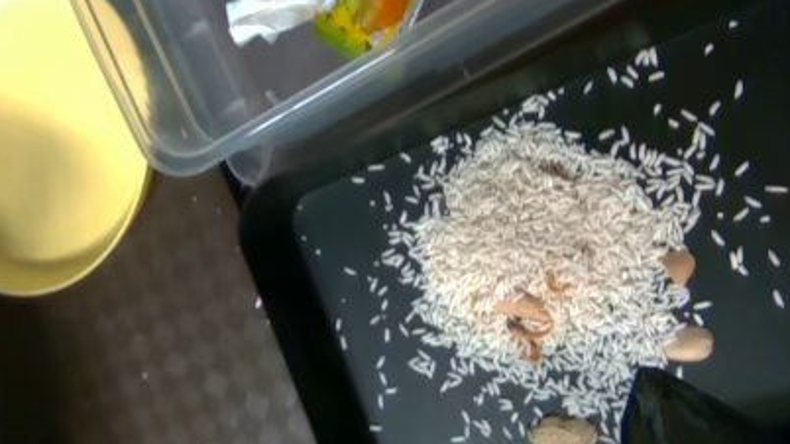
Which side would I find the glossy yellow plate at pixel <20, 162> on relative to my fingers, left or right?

left

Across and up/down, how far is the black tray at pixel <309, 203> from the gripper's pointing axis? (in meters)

0.003 m to the right, 0.065 m down

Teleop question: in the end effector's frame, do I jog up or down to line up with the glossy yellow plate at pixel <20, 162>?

down

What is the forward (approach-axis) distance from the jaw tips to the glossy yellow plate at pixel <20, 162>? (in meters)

0.272 m

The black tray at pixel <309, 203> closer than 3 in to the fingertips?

no

